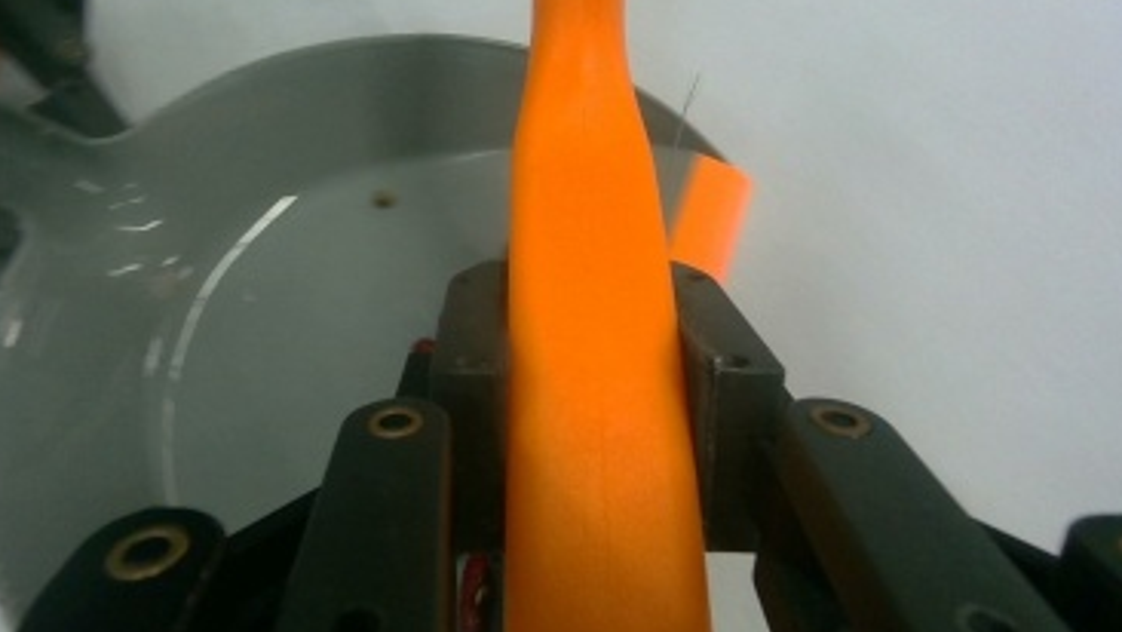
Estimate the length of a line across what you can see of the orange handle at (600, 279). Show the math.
Real size ~ 2.2 cm
Edges: (510, 279), (669, 279)
Apparent size = 669 - 510 = 159 px
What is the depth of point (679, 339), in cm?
8.8
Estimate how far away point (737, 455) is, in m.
0.08
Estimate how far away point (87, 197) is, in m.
0.17
